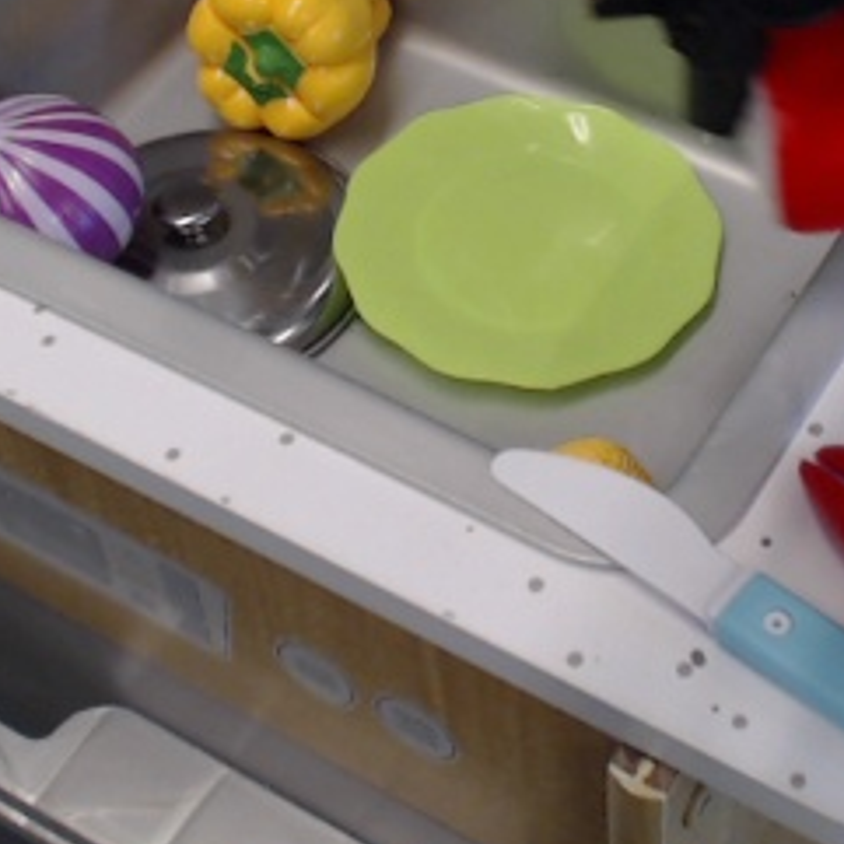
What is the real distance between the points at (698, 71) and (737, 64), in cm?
0.8
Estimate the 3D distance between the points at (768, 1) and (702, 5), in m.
0.01
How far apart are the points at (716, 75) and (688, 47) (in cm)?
0.9
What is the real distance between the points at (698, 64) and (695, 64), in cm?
0.1
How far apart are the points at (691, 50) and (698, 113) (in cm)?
2.5
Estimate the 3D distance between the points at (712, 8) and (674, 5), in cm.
1.3
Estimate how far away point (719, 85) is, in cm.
43.5
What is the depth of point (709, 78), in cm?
43.2
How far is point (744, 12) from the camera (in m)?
0.41
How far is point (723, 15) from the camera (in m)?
0.41
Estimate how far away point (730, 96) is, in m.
0.44
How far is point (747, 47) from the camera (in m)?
0.42
